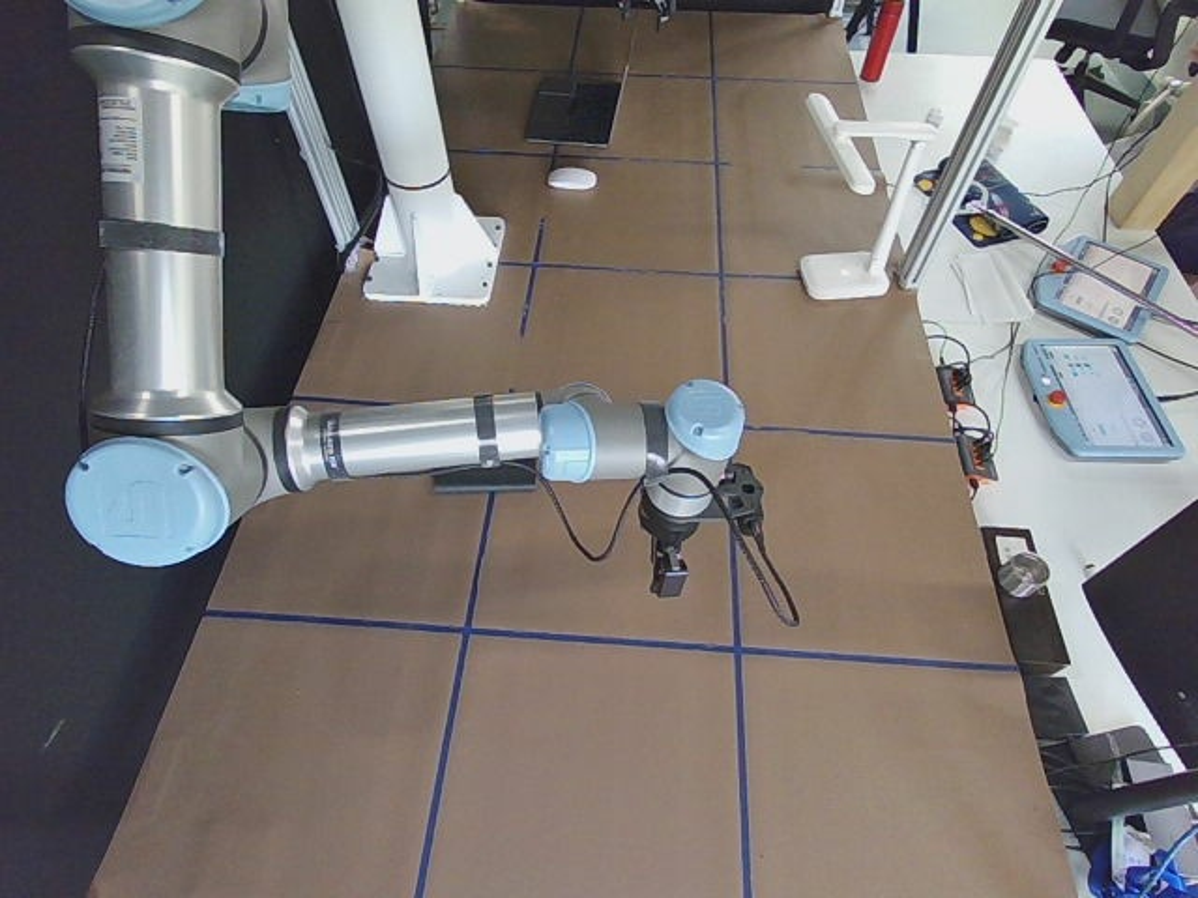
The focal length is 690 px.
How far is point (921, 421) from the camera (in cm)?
124.6
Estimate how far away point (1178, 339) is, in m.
1.505
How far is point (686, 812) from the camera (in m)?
0.889
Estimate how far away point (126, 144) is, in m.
0.534
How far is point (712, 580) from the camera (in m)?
1.069
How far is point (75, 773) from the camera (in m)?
0.935
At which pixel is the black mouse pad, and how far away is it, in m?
(482, 477), 1.151 m
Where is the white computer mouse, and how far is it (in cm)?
(571, 178), 163.0 cm
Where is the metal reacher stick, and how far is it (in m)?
(1125, 285), 1.533 m
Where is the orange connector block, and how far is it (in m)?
(972, 436), 1.299 m
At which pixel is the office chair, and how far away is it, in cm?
(1097, 40), 310.9 cm
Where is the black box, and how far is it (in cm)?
(1032, 623), 106.9 cm
